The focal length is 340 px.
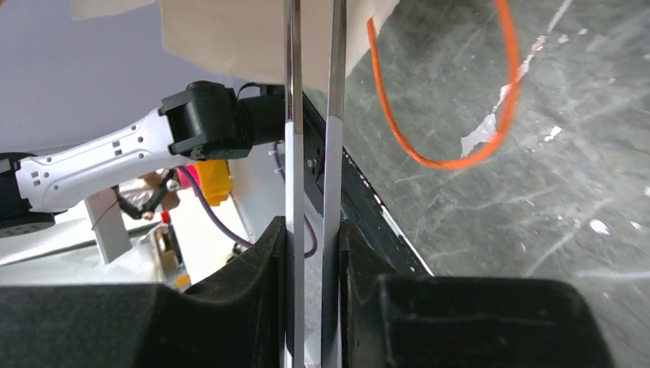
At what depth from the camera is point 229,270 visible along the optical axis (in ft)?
0.264

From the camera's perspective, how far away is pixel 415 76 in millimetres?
254

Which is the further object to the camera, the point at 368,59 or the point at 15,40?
the point at 15,40

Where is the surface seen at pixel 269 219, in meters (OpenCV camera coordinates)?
(-0.113, 0.073, 0.698)

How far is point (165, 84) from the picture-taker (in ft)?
2.182

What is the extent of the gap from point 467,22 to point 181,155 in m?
0.312

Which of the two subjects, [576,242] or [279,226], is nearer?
[279,226]

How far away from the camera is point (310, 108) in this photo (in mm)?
418

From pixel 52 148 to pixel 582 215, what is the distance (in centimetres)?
82.3

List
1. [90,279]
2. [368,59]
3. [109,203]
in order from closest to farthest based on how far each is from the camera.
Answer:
[368,59] → [109,203] → [90,279]

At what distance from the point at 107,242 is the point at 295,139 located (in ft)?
3.227

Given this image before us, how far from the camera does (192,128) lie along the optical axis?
375 millimetres

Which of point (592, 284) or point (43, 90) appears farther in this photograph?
point (43, 90)

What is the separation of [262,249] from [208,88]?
0.331m

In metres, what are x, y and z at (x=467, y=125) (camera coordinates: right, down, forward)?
(0.096, -0.040, 0.224)

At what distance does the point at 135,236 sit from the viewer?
10.709 ft

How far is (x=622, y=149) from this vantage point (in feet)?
0.499

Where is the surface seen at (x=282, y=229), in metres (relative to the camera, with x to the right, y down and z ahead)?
(-0.015, 0.016, 0.119)

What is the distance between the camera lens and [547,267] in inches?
7.79

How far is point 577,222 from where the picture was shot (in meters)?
0.177

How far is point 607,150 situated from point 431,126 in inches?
4.47

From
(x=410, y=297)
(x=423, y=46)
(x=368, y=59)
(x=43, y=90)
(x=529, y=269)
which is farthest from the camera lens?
(x=43, y=90)

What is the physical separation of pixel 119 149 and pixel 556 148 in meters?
0.415
